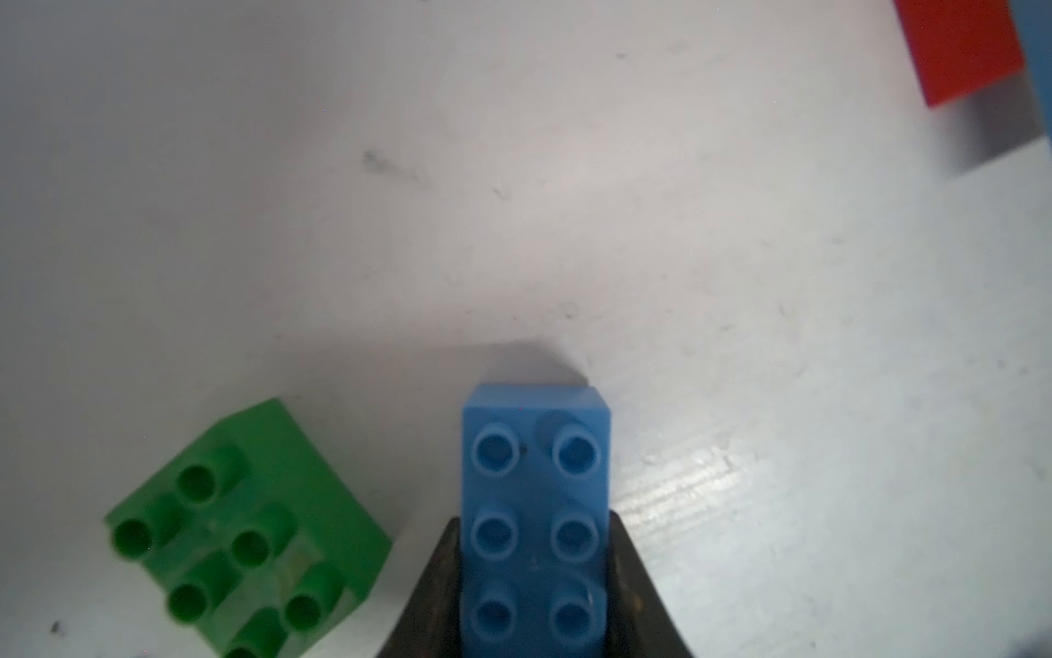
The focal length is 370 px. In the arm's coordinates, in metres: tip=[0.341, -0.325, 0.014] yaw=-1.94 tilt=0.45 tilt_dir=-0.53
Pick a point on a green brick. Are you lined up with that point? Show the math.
Green brick: at (251, 529)
Going straight down, the gripper lands at: (524, 530)
Offset right in the image ≈ -0.057 m
Offset up in the image ≈ 0.011 m
Image right, in the arm's axes = (cos(yaw), sin(yaw)) = (cos(-1.94), sin(-1.94)) = (-0.361, -0.933)
Image up, in the arm's axes = (-sin(yaw), cos(yaw)) = (0.933, -0.361)
Move = offset right × image right + offset up × image up = -0.057 × (-0.361, -0.933) + 0.011 × (0.933, -0.361) = (0.031, 0.049) m
Goal = tip + move = (0.341, -0.325) + (0.031, 0.049) = (0.372, -0.276) m
Distance to move = √(0.031² + 0.049²) = 0.058 m
Lined up (within 0.02 m)? 0.058 ≥ 0.02, so no
